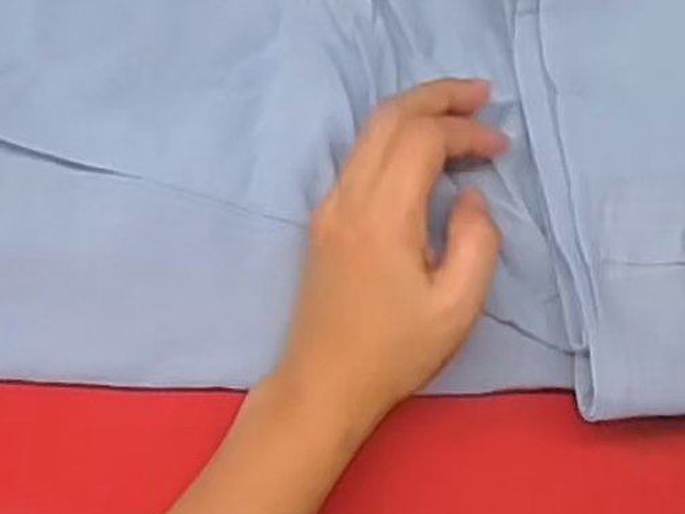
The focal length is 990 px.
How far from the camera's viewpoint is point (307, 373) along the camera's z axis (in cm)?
37.8

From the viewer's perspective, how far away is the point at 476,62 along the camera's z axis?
1.408 feet

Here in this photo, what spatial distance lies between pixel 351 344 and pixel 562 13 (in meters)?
0.167

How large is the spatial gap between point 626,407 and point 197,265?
18.6 cm

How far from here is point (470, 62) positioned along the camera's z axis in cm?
43.0

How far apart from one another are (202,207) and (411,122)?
106 mm

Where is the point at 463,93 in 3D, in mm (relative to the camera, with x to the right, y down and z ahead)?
(49, -66, 399)

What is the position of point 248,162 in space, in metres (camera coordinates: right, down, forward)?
(-0.040, -0.041, 0.432)

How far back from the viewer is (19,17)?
18.02 inches

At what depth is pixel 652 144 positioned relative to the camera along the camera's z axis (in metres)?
0.401

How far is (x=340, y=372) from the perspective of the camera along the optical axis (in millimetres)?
373

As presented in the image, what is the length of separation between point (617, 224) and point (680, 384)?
6.8 cm

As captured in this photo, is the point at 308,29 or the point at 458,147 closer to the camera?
the point at 458,147

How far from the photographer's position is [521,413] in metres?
0.425

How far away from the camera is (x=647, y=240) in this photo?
39.1cm

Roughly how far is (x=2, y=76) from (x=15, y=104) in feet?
0.055

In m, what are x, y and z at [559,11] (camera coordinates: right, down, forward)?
(0.091, -0.103, 0.412)

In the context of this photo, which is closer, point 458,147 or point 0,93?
point 458,147

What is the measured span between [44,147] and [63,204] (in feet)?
0.090

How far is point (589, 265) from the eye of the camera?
384 mm
